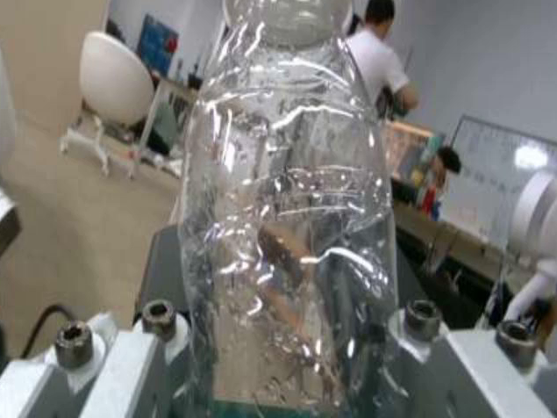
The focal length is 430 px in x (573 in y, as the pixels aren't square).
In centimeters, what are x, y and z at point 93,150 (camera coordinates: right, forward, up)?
(-161.1, 356.2, 38.3)

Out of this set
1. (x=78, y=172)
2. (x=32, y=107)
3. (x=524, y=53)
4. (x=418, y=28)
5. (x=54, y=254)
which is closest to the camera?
(x=54, y=254)

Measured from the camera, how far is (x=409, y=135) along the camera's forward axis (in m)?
3.284

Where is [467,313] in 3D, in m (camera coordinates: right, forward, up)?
(0.680, 1.647, -0.290)

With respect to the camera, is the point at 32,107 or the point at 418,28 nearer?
the point at 32,107

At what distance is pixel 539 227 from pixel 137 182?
2.860 m

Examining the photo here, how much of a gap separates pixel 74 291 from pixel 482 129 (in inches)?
174.59

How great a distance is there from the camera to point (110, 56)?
317.9 cm

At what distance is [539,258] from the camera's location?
1.856 metres

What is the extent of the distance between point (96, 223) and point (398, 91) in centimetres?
191.5

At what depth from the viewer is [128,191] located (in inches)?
123.79

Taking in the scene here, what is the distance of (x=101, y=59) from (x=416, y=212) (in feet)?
8.128

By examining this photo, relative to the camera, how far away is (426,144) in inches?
125.20

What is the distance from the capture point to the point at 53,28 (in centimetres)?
351.6

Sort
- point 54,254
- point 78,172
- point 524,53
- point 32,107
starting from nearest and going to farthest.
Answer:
point 54,254
point 78,172
point 32,107
point 524,53

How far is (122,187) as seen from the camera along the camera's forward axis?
3.162 metres

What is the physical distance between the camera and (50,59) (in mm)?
3553

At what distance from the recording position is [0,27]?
10.837 feet

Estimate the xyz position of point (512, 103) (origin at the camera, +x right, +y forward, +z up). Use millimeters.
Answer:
(2365, 4717, 805)

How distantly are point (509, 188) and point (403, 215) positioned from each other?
70.61 inches

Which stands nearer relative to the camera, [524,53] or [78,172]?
[78,172]

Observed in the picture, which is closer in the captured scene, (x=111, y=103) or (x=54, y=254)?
(x=54, y=254)

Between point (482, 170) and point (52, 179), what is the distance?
4082 mm
